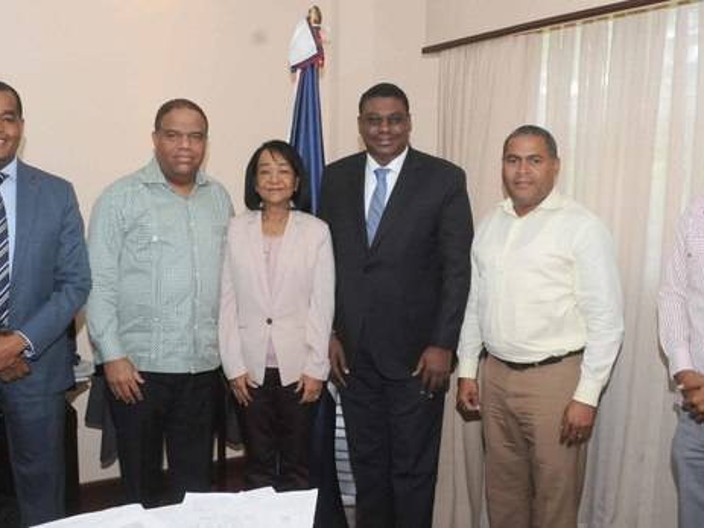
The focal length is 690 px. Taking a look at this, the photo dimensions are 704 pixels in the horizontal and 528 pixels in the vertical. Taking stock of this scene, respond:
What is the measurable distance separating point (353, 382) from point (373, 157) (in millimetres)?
841

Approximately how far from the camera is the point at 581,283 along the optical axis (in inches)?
87.7

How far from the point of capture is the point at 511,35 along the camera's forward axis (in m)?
3.05

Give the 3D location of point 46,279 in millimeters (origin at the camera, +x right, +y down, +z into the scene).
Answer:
(-991, 49, 2236)

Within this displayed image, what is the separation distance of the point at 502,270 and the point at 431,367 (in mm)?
427

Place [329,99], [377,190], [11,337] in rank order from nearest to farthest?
1. [11,337]
2. [377,190]
3. [329,99]

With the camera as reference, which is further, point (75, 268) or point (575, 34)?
point (575, 34)

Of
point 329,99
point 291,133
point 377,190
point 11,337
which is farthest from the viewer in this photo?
point 329,99

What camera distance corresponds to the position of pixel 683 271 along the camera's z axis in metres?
2.12

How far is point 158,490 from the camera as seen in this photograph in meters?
2.47

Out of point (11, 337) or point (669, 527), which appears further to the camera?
point (669, 527)

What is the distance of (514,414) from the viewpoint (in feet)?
7.72

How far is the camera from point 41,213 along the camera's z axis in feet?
7.26

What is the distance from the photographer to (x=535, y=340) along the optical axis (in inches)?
89.5

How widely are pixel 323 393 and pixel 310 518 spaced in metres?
1.27

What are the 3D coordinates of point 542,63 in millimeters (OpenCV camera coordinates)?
(799, -844, 2932)

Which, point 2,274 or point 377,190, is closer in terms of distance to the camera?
point 2,274

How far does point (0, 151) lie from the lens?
2156mm

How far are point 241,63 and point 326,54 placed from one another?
0.47 m

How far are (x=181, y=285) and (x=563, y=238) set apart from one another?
1273 mm

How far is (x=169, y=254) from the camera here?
2.35 m

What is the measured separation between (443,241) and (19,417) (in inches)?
60.0

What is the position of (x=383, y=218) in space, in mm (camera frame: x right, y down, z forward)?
(114, -163, 2476)
